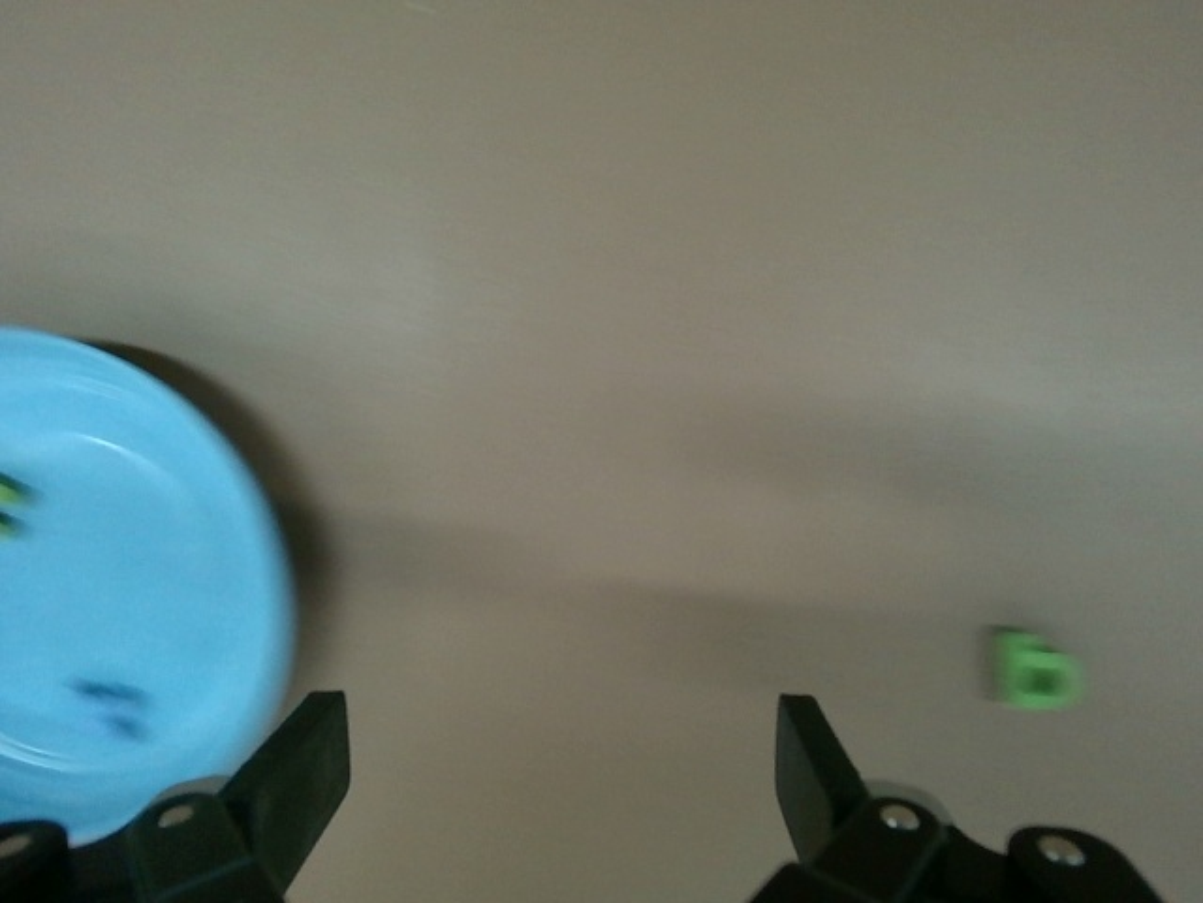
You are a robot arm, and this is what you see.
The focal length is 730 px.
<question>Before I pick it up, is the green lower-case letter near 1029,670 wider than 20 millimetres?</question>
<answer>Yep</answer>
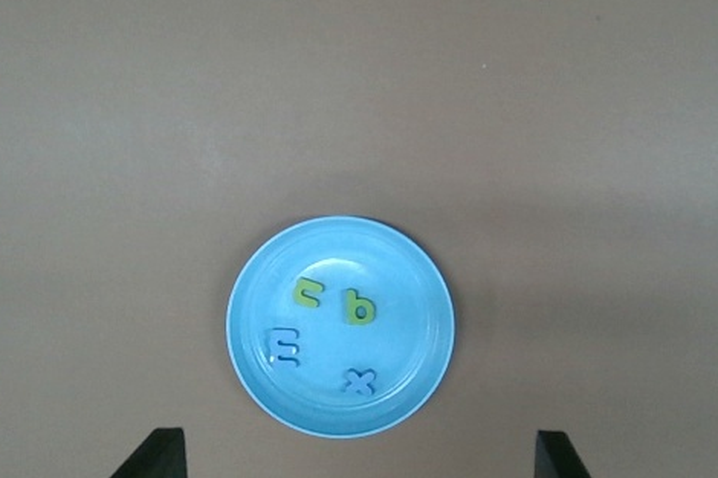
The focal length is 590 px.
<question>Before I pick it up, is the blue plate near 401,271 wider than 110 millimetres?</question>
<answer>Yep</answer>
